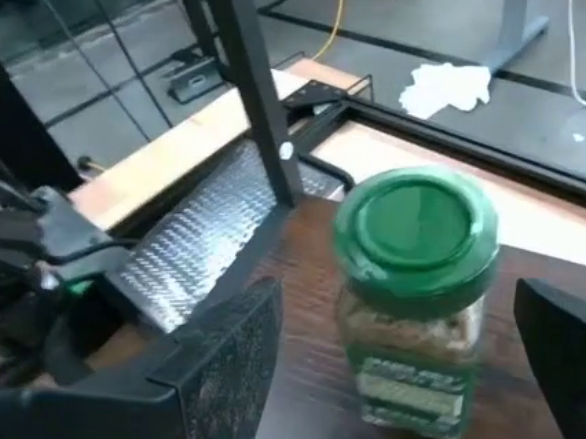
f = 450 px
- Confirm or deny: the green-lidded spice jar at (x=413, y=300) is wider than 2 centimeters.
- yes
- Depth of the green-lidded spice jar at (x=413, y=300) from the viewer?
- Depth: 10.7 centimeters.
